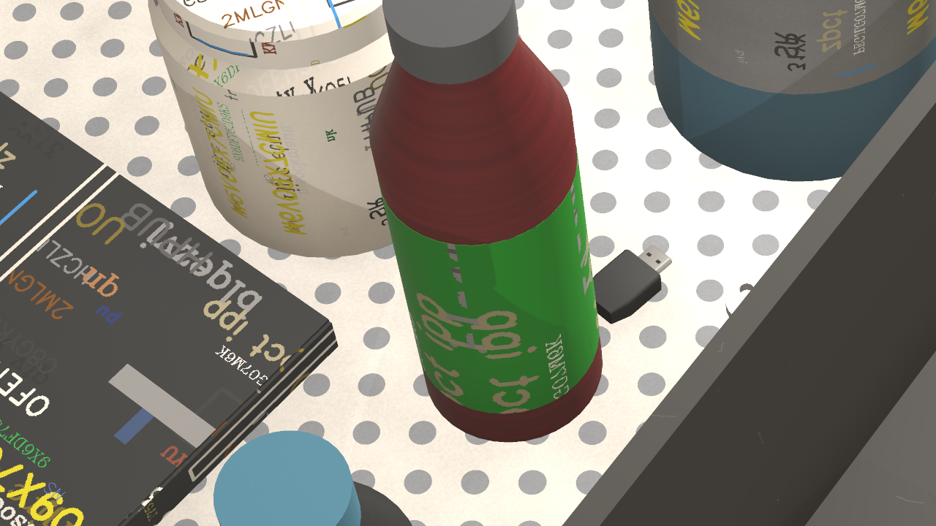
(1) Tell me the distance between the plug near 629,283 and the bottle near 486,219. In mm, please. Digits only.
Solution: 109
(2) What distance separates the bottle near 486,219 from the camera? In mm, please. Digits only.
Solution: 594
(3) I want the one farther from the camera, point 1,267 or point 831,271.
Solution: point 1,267
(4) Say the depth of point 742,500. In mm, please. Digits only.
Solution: 595
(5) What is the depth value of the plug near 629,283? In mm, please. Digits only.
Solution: 694
